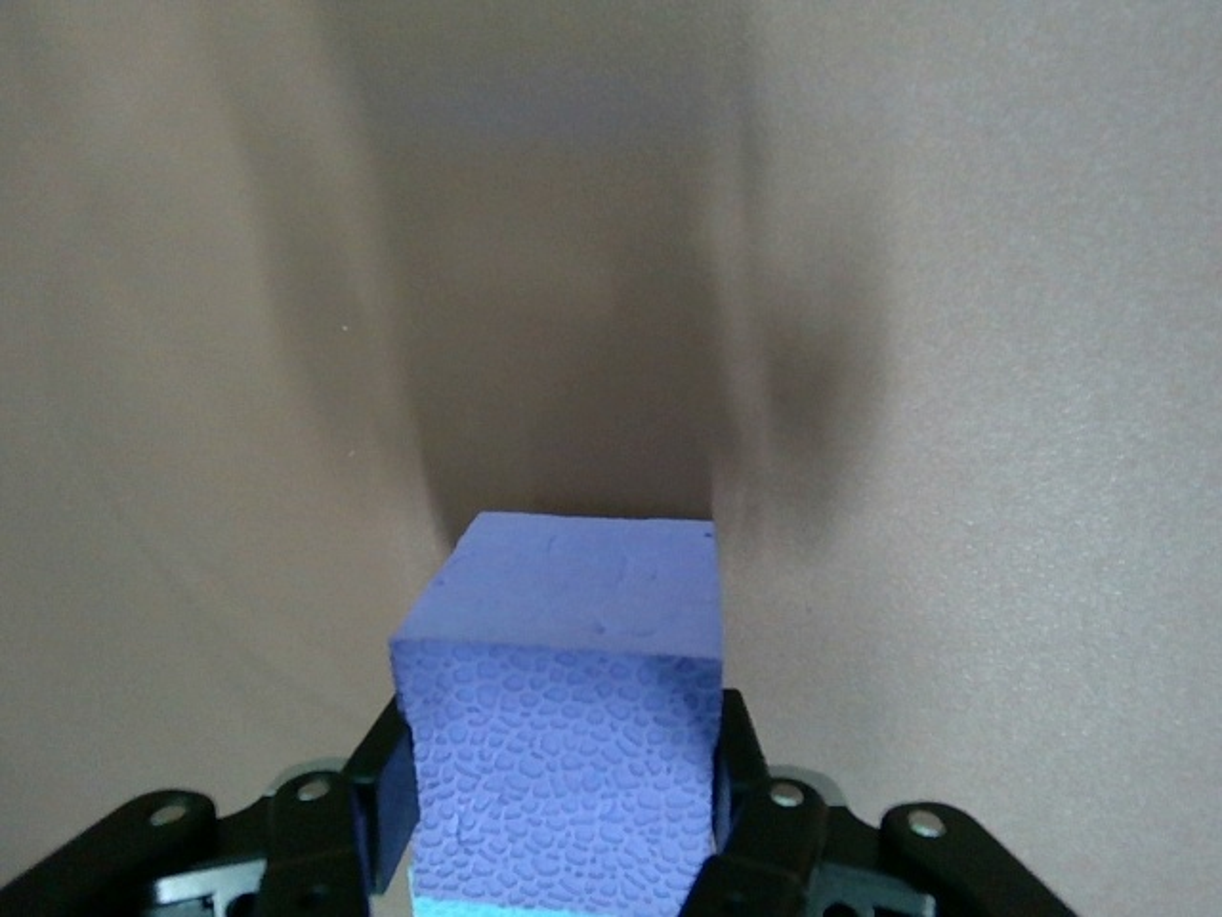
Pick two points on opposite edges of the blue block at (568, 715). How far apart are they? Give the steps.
True size ≈ 5.7 cm
Edges: (405, 715), (718, 715)
Size in pixels = 718 − 405 = 313 px
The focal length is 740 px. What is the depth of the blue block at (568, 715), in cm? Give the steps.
Distance from the camera = focal length × true size / size in pixels = 740 × 5.7 / 313 = 13.5 cm
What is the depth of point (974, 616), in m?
0.168
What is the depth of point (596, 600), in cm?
14.2
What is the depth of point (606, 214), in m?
0.160
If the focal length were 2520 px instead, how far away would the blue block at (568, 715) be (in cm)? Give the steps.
Distance from the camera = focal length × true size / size in pixels = 2520 × 5.7 / 313 = 45.9 cm
